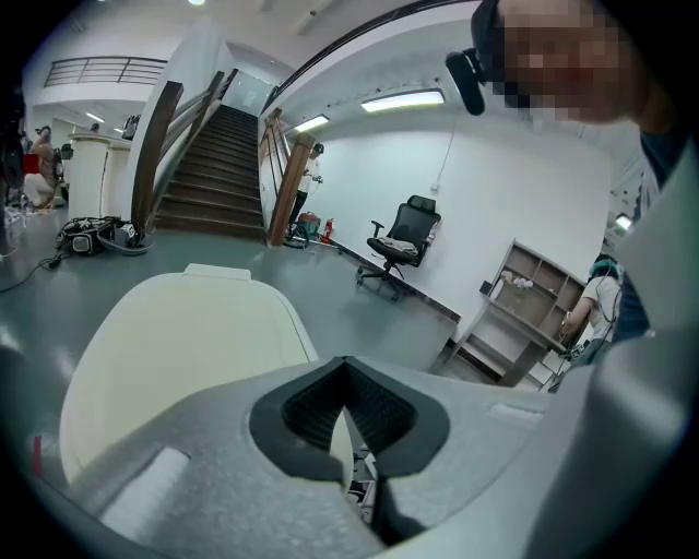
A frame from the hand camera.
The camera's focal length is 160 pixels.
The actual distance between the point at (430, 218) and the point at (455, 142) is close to 112.1 cm.
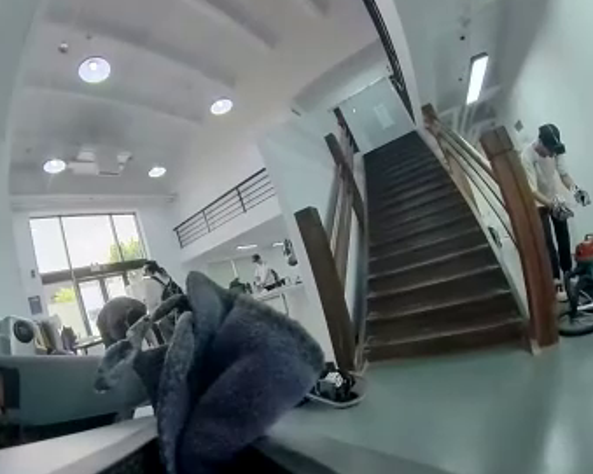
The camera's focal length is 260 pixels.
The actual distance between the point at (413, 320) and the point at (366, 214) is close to 204.1 cm.
